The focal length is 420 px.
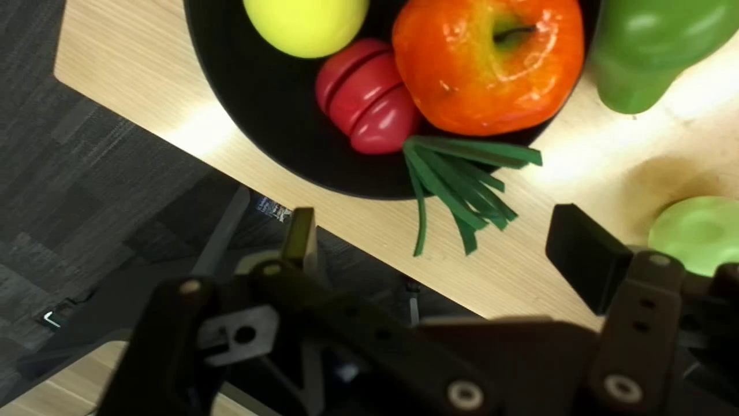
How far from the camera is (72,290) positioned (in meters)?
1.708

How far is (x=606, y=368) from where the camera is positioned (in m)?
0.071

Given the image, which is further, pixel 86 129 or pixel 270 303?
pixel 86 129

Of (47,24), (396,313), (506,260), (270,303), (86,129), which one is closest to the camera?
(270,303)

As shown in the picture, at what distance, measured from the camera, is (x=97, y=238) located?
1522 mm

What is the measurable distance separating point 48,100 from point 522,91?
1466 mm

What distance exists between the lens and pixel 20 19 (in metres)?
1.092

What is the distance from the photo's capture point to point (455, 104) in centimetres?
16.5

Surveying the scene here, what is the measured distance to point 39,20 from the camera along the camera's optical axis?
1.088m

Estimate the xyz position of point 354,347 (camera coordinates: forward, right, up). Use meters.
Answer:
(0.081, -0.003, -0.026)

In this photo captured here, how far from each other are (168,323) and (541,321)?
8.3cm

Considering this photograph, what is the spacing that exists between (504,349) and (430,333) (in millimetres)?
15

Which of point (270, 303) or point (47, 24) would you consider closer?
point (270, 303)

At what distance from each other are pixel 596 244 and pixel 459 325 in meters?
0.062

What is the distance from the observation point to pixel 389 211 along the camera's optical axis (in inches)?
12.08

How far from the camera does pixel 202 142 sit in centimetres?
29.2

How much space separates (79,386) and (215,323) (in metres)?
0.968

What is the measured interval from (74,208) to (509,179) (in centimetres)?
159.9

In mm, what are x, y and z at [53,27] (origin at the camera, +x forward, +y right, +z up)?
(1093, -816, 471)

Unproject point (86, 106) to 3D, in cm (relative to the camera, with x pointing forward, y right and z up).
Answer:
(121.2, -81.2, 29.8)

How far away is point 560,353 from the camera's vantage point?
0.085m

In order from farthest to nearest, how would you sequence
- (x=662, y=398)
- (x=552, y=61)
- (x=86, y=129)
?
(x=86, y=129) > (x=552, y=61) > (x=662, y=398)
